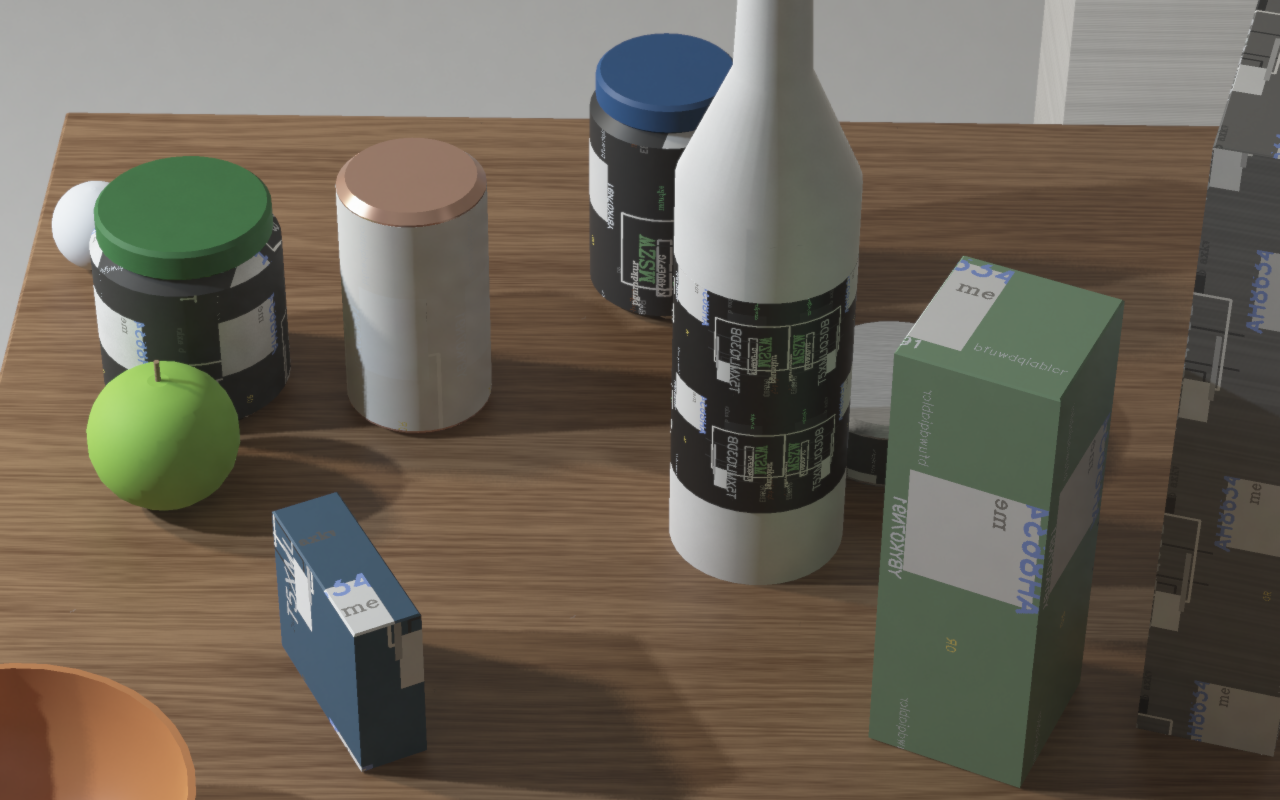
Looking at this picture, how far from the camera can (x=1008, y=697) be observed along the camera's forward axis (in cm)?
135.9

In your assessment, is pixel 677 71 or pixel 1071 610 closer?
pixel 1071 610

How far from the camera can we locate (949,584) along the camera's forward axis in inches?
52.71

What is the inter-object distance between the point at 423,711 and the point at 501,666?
0.063m

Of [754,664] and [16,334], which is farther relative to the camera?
[16,334]

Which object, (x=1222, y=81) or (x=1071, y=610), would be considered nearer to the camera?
(x=1071, y=610)

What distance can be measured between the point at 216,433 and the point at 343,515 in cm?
11.4

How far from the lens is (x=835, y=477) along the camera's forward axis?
1.468m

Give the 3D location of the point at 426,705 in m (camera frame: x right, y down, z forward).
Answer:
(-0.088, 0.126, 1.421)

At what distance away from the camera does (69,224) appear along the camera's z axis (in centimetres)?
163.2

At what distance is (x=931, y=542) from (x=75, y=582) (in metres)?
0.385

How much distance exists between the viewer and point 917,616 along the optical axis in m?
1.356

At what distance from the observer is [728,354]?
140.9 centimetres

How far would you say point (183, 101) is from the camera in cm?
320.6

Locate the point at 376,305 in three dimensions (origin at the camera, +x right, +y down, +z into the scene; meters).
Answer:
(-0.116, -0.041, 1.516)

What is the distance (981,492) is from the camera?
4.281 ft

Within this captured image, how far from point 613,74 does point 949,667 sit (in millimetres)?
357

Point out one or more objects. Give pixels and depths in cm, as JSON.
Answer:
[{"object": "box", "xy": [350, 631], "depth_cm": 134.6}]
